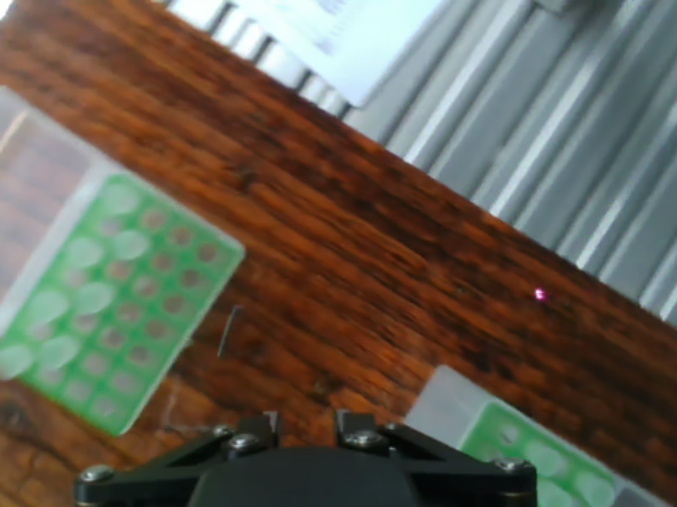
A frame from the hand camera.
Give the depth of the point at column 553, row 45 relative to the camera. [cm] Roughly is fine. 51 cm.
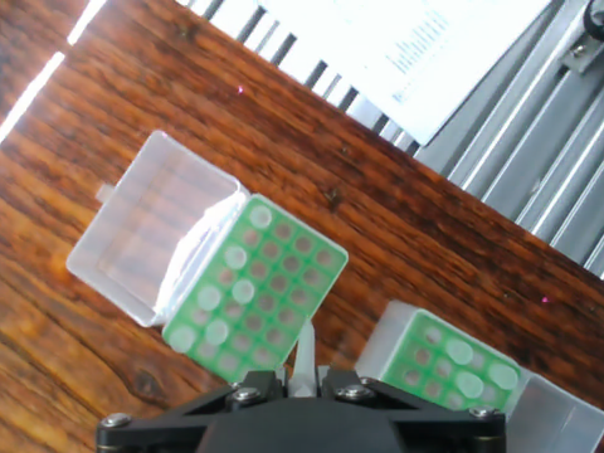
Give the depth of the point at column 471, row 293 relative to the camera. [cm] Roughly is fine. 55 cm.
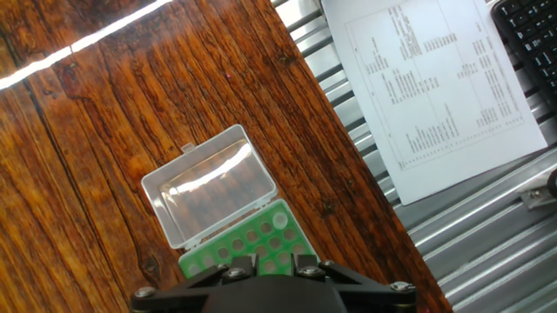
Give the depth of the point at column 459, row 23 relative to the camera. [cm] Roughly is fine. 54 cm.
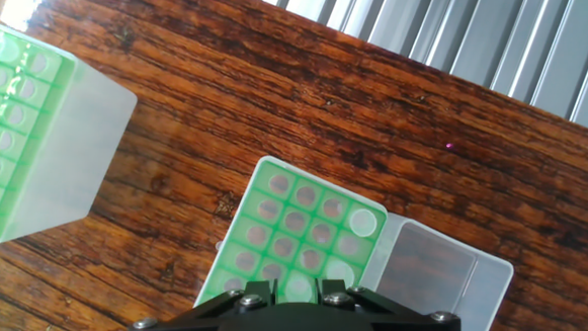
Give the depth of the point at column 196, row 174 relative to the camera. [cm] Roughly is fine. 41 cm.
